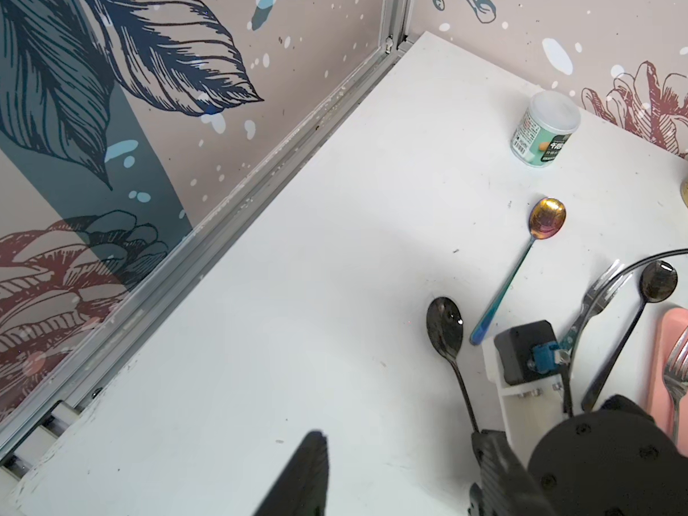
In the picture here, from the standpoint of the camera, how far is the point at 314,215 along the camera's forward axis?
437 mm

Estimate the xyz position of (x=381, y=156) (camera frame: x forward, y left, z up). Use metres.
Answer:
(0.483, -0.050, 0.122)

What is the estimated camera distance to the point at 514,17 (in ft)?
1.770

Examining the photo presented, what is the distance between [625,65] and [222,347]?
2.097 feet

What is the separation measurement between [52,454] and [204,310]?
5.27 inches

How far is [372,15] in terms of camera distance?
1.943 ft

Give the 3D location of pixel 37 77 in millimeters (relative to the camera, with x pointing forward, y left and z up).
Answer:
(268, 187, 106)

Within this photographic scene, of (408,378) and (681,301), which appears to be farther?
(681,301)

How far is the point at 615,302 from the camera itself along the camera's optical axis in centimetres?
39.7

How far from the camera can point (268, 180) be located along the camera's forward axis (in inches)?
20.25

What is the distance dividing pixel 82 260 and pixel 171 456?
17.1 cm

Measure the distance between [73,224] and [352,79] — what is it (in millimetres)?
435

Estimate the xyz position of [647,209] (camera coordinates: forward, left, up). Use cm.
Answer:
(46.2, -41.8, 6.1)

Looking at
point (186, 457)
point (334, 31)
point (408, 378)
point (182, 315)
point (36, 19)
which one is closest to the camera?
point (36, 19)

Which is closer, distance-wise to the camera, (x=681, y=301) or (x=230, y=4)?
(x=230, y=4)

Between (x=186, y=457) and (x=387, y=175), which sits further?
(x=387, y=175)

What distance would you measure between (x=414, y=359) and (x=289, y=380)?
4.50 inches

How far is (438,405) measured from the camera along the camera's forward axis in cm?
34.6

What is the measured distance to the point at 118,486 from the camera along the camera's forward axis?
321 millimetres

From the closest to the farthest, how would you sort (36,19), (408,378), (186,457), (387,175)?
1. (36,19)
2. (186,457)
3. (408,378)
4. (387,175)

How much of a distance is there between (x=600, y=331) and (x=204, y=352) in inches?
15.60

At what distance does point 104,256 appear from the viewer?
389 millimetres

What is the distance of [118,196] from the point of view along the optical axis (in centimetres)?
36.7
